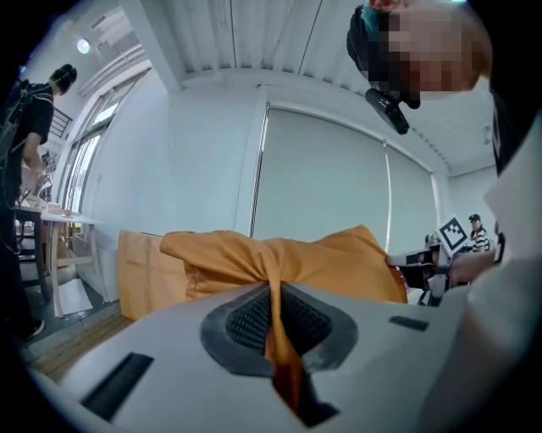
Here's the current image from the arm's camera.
Q: Which of these two is further from the camera: the surface at (232, 123), the surface at (350, 159)?
A: the surface at (350, 159)
Q: Estimate the distance between the camera and the surface at (225, 188). Use cm.
A: 92 cm
Q: Can you tell how far the surface at (315, 140) is from the camera (cm)?
A: 124 cm
Q: What depth would a depth sensor at the camera report for the surface at (378, 150) (cm)?
A: 137 cm
Q: From where this photo was taken, how far away is the surface at (284, 207) (cm)?
A: 113 cm
Q: In this picture, how far from the camera is the surface at (305, 125) (cm)?
A: 124 cm
Q: Length of the straight line joining the surface at (225, 188) and the surface at (315, 140) (cm)?
A: 107 cm
